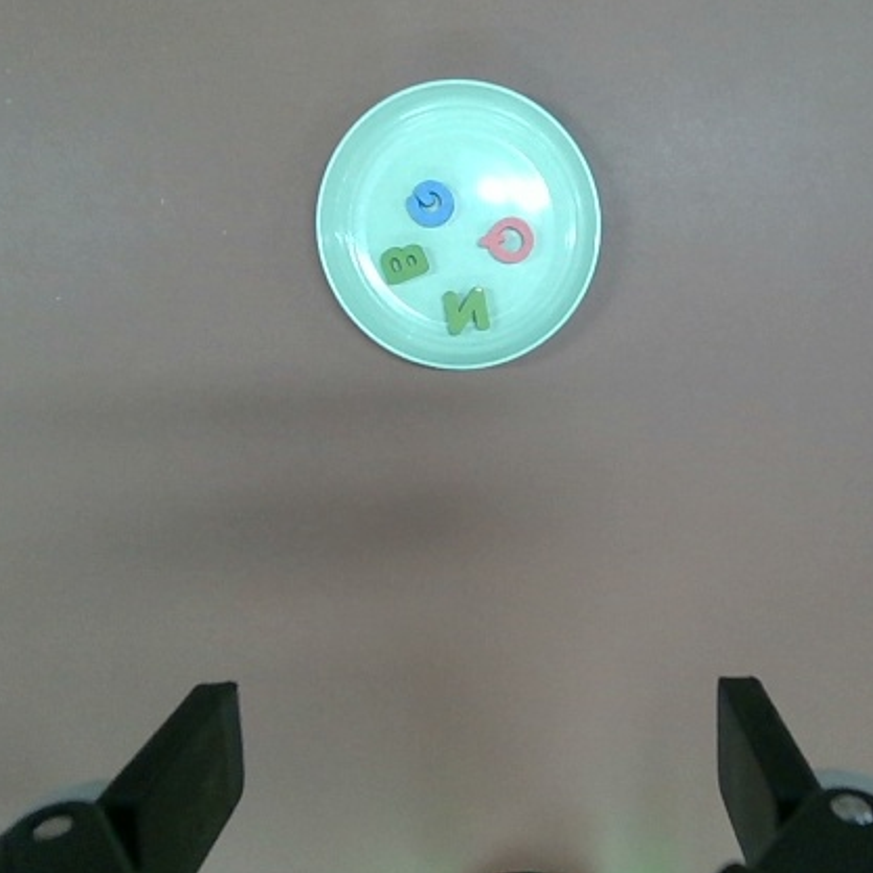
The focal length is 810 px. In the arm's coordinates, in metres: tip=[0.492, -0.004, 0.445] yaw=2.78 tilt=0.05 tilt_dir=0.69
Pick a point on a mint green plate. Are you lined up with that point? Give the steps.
Mint green plate: pixel (465, 289)
Spot straight below the gripper: (528, 381)
Gap right in the image ~ -0.044 m
Gap up in the image ~ 0.069 m
Image right, in the arm's axes = (cos(yaw), sin(yaw)) = (cos(2.78), sin(2.78)) = (-0.935, 0.354)
Image up, in the arm's axes = (-sin(yaw), cos(yaw)) = (-0.354, -0.935)
Move = gap right * image right + gap up * image up = -0.044 * (-0.935, 0.354) + 0.069 * (-0.354, -0.935) = (0.017, -0.080) m
Goal = tip + move = (0.492, -0.004) + (0.017, -0.080) = (0.509, -0.084) m
Distance to move = sqrt(0.017**2 + (-0.080)**2) = 0.082 m
Lined up (within 0.02 m)? 0.082 >= 0.02, so no
